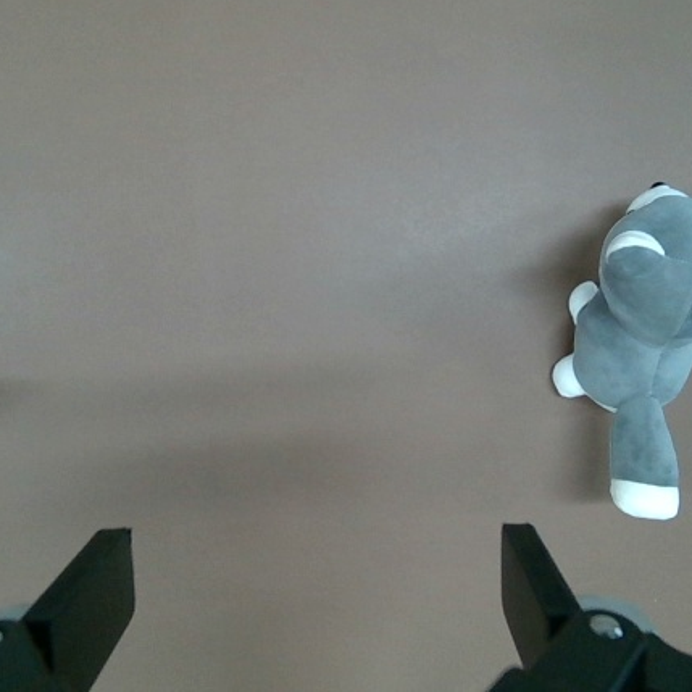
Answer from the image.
From the fingertips, the distance to the toy @ (x=683, y=265) comes to 39.4 cm.
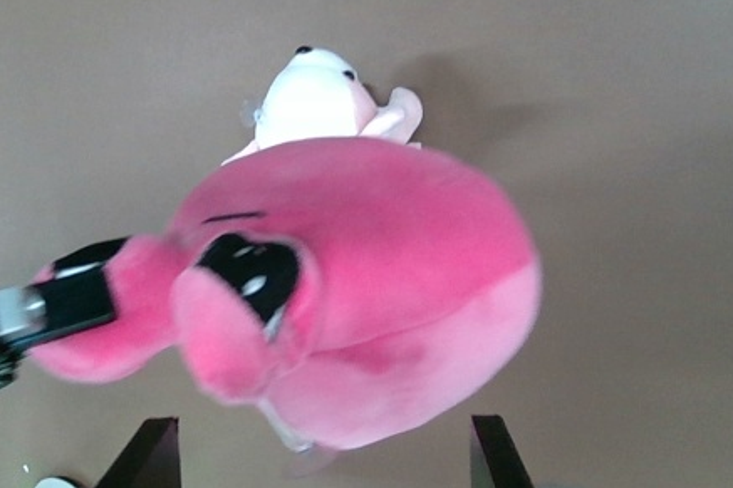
From the fingertips, the distance to the pink toy @ (x=341, y=284) comes to 7.5 cm.
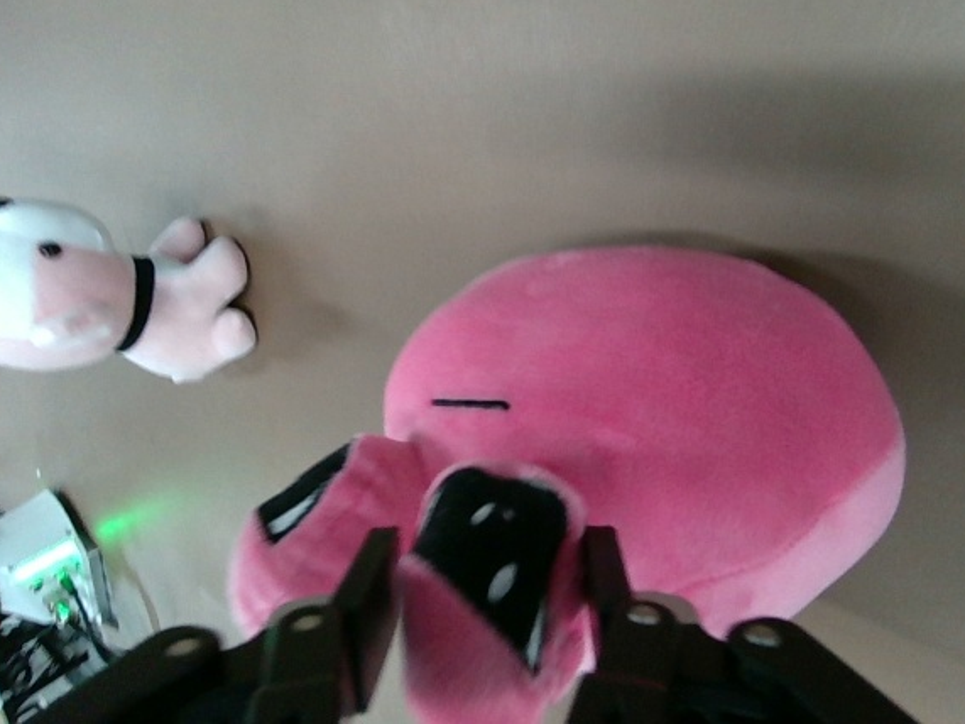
From the fingertips, the distance to the hot pink rounded plush toy @ (x=666, y=394) comes to 6.5 cm.
